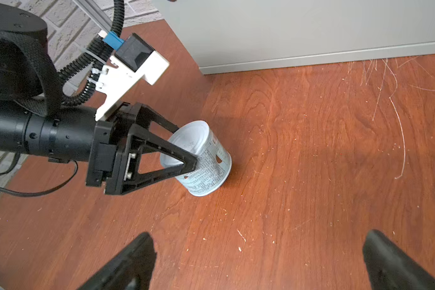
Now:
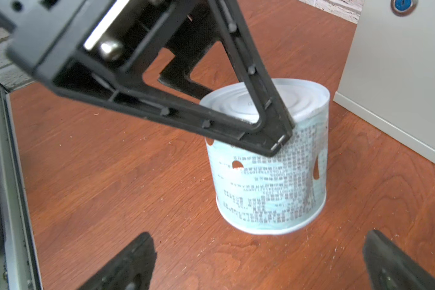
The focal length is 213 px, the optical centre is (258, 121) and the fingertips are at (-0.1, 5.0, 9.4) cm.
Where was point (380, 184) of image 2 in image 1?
[246, 104]
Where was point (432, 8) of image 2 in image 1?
out of view
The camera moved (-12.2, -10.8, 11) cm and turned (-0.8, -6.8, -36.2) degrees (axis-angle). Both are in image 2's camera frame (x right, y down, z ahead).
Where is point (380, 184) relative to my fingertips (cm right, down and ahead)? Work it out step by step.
In image 1: (246, 104)
Lens distortion: small
With the camera's turn undone = (246, 104) rotated by (0.8, 6.8, 36.2) degrees = (283, 105)
Parallax in x = 283 - 380 = -97 px
Pixels from centre = 283 - 258 = 25 px
Depth = (focal length * move right - pixels from centre * move ahead) / parallax = (213 * (-12.2) - 25 * 11) / (-97) = (-2598.6 - 275) / (-97) = -2873.6 / (-97) = 29.6 cm
Right of the camera ≈ 17.0 cm
Down from the camera ≈ 8.3 cm
Offset = (right, down, depth) - fingertips = (17.0, 8.3, 29.6) - (-0.1, 5.0, 9.4) = (17.1, 3.3, 20.2) cm
If I closed now, would that point be between the fingertips? no
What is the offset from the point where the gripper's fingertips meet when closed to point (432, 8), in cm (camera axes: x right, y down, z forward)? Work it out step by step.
In image 1: out of view, so can't triangulate
Estimated depth ≈ 21.5 cm
Right of the camera ≈ 17.6 cm
Down from the camera ≈ -10.7 cm
Offset = (right, down, depth) - fingertips = (17.6, -10.7, 21.5) - (-0.1, 5.0, 9.4) = (17.7, -15.7, 12.1) cm
If I closed now, would that point be between the fingertips? no
